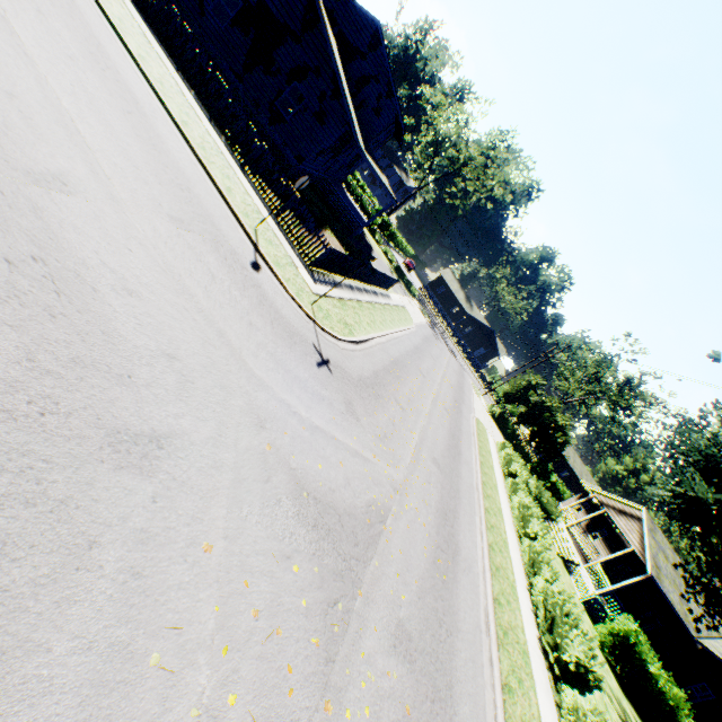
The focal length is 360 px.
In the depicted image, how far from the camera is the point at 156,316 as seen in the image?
19.1 ft

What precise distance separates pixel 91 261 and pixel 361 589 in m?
6.83

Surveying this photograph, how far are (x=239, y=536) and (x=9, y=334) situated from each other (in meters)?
3.51

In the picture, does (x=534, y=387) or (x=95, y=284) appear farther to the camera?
(x=534, y=387)

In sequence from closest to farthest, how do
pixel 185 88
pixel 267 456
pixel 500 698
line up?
pixel 267 456 → pixel 500 698 → pixel 185 88

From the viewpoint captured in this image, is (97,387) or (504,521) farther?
(504,521)

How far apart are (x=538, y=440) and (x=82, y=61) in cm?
4553

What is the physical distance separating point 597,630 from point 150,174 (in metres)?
29.2

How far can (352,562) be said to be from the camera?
648cm

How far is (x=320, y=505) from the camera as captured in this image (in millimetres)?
6621

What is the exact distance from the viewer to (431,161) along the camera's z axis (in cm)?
5897

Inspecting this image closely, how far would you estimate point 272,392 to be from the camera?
24.2 ft

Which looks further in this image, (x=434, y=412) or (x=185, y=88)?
(x=434, y=412)

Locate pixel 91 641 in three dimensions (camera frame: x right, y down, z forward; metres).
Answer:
(-2.27, 2.36, 3.04)

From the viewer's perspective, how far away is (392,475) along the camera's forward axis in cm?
995

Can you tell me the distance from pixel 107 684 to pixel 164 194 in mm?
8670

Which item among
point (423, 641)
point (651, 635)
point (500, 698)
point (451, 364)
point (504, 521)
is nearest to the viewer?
point (423, 641)

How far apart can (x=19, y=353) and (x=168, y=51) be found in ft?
57.1

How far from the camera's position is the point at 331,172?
29.4 metres

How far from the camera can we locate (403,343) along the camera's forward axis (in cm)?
2233

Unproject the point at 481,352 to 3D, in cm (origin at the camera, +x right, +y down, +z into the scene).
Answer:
(2457, -173, 7381)

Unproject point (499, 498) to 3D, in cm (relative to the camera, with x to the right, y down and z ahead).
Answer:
(753, 747, 1967)

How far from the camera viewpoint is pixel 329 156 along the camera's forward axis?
24156 mm
